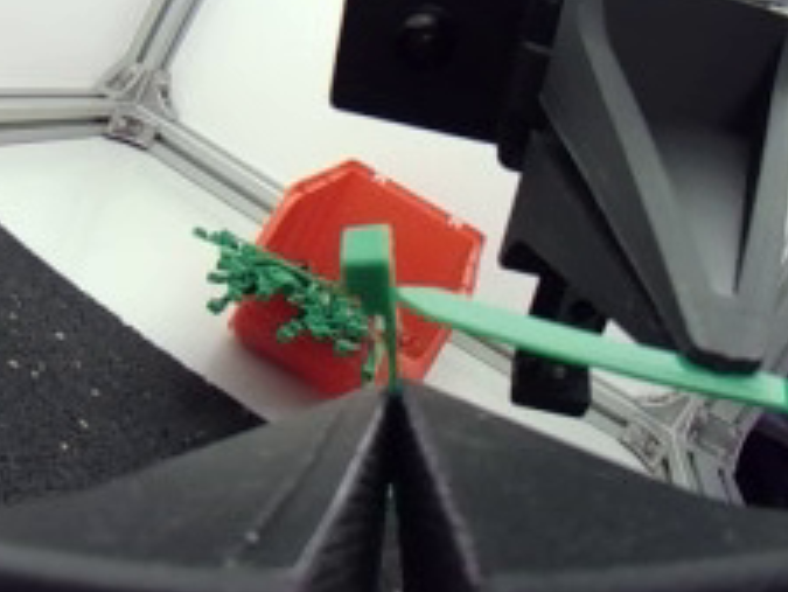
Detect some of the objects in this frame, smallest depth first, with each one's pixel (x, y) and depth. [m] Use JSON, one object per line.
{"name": "green plastic plant", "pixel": [246, 271], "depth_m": 0.436}
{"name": "red plastic container", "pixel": [432, 246], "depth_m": 0.705}

